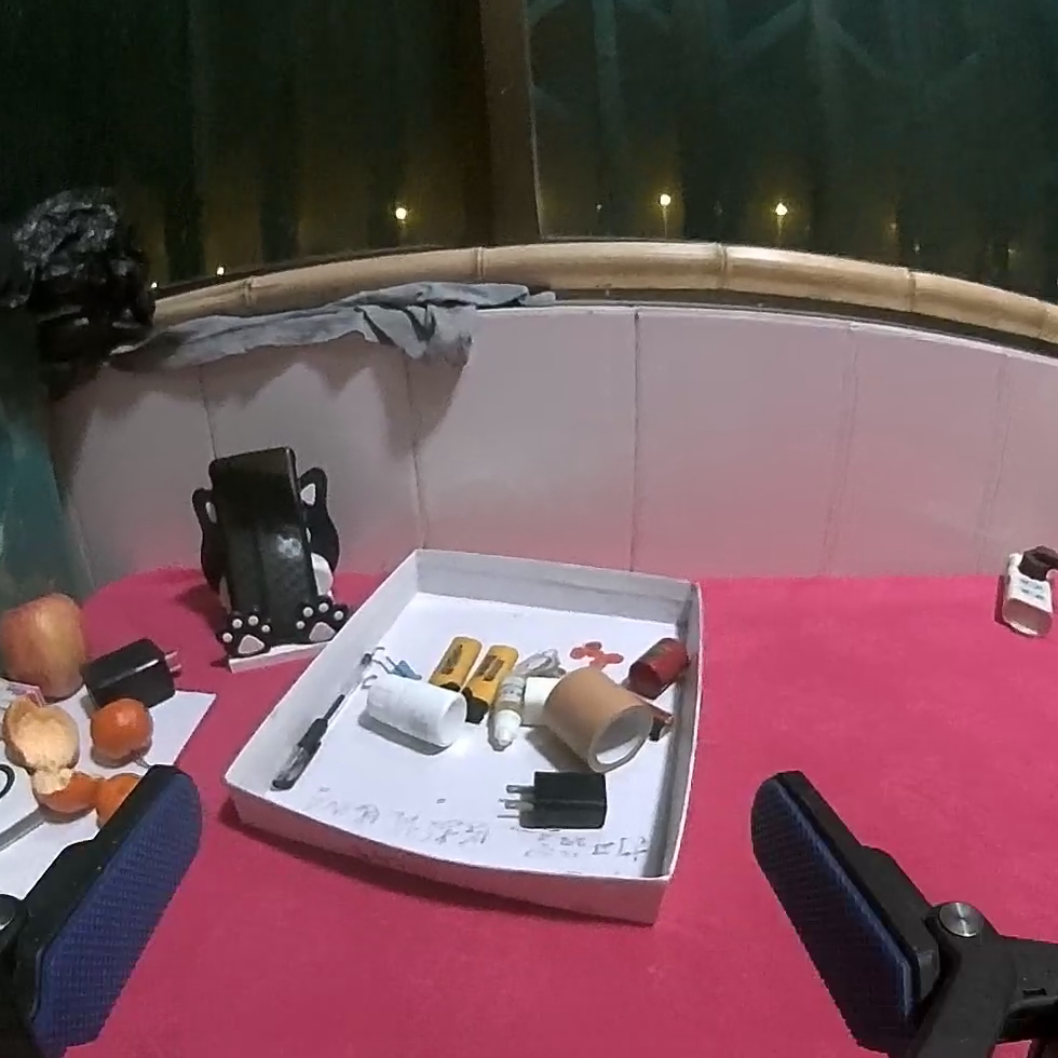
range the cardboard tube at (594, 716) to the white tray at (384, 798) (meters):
0.135
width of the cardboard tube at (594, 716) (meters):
0.048
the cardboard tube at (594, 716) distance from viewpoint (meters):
0.383
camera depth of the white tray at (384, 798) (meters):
0.388
